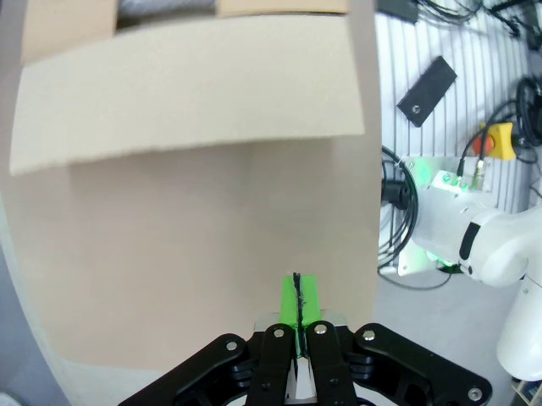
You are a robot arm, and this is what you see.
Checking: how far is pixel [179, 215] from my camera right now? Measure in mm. 377 millimeters
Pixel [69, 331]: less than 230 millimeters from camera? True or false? false
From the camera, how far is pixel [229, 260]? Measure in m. 0.406 meters
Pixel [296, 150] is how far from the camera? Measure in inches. 15.2 inches
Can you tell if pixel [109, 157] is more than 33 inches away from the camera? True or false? false
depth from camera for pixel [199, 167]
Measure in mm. 367 millimeters
